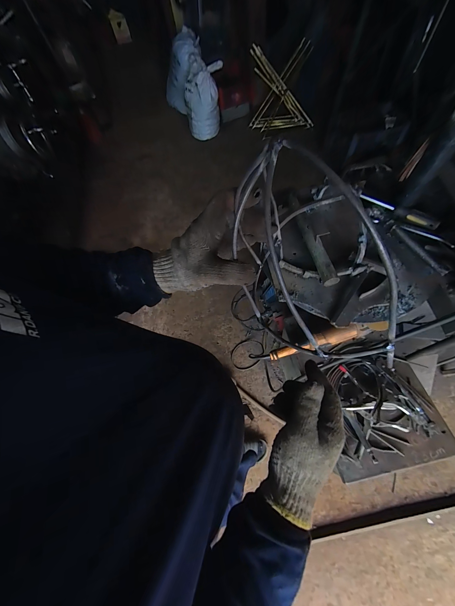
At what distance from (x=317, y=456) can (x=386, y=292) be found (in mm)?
412

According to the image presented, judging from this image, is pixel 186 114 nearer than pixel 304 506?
No

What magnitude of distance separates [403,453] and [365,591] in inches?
29.84

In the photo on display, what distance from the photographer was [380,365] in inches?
28.18

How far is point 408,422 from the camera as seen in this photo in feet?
2.14

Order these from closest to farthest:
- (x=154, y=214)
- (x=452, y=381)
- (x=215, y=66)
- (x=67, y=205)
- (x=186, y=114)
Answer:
(x=452, y=381), (x=67, y=205), (x=154, y=214), (x=215, y=66), (x=186, y=114)

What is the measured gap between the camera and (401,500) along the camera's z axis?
38.74 inches

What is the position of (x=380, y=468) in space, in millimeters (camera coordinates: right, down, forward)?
(402, 434, 617)

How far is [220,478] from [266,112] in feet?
9.61

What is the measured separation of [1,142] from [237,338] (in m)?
1.52

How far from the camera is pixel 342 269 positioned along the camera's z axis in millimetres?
524

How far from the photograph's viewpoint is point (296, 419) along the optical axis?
0.26 meters

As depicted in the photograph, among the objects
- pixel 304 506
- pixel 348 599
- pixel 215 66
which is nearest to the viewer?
pixel 304 506

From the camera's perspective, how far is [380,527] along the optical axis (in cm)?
93.1

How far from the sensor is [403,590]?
35.12 inches

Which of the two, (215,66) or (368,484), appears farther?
(215,66)

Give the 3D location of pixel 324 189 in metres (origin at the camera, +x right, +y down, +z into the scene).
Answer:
(0.243, -0.286, 0.591)

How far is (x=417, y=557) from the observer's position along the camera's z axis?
3.029 feet

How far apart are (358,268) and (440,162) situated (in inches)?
11.56

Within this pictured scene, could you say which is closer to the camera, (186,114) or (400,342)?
(400,342)

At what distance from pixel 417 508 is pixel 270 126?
291.6 cm

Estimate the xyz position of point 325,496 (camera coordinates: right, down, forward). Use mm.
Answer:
(426, 839, 1020)

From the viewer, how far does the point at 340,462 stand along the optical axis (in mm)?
632
